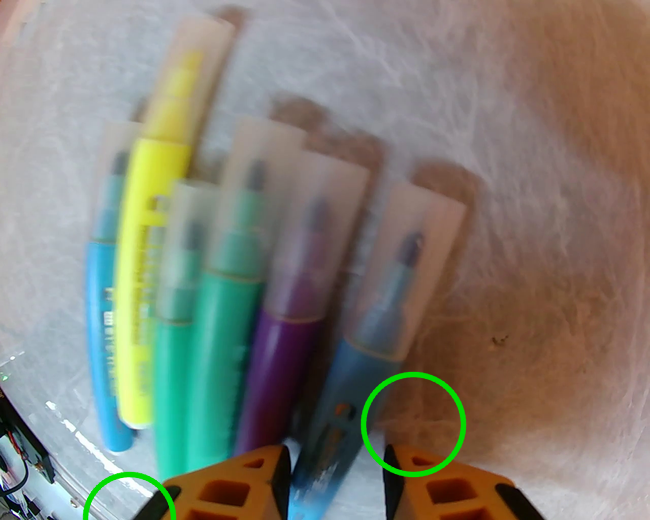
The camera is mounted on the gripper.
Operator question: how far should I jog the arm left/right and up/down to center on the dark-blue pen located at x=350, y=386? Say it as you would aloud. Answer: Zero inches right, one inch up
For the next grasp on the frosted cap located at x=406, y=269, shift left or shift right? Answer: Right
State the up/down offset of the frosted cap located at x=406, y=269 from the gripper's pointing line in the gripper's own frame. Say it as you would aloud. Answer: Two inches up
